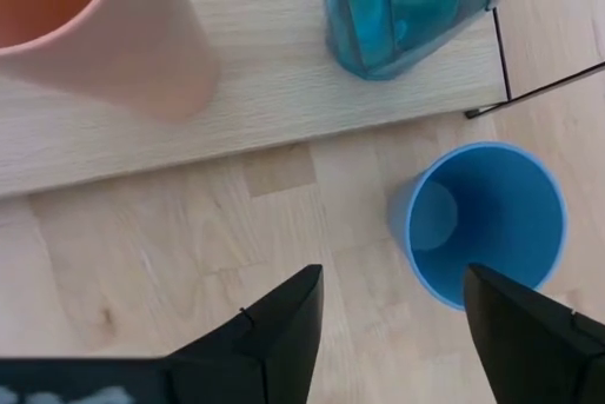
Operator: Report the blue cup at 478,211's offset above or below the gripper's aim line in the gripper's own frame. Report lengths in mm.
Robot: 32 mm down
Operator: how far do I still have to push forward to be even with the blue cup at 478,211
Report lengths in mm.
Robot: 143 mm
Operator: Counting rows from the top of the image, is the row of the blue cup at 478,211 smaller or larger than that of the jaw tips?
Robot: smaller
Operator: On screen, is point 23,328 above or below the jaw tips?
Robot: below
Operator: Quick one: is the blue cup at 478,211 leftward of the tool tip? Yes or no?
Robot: no
